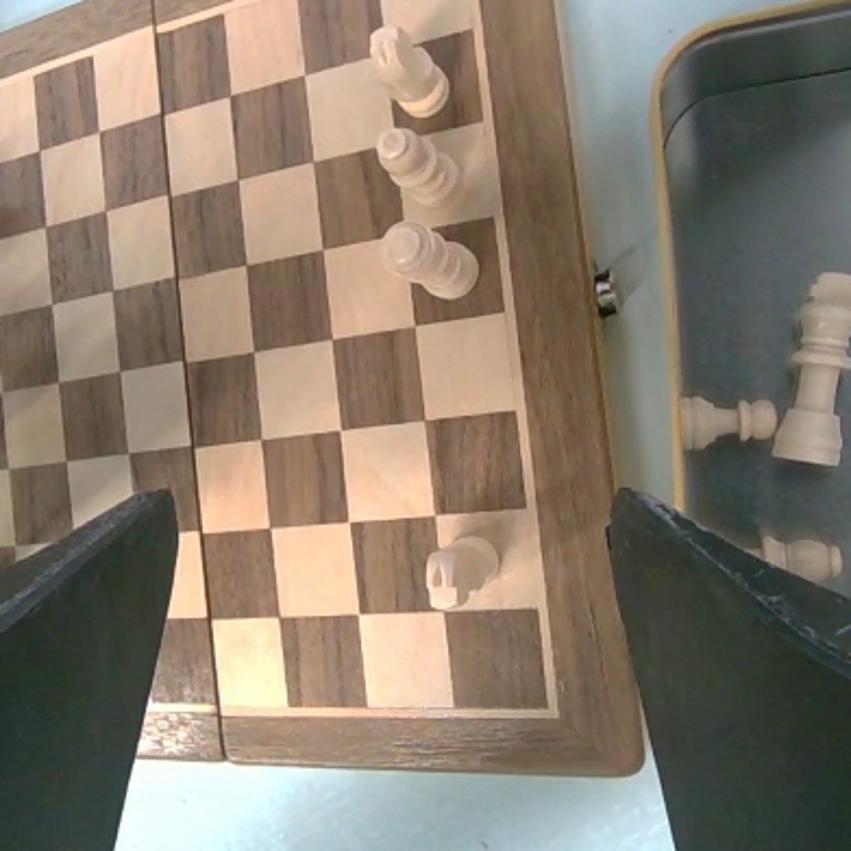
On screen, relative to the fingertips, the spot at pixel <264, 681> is lower.
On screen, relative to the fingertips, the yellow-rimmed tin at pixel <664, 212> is higher.
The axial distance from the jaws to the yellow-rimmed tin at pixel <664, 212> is 93 mm.
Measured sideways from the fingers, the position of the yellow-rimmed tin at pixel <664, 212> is 69 mm to the right.
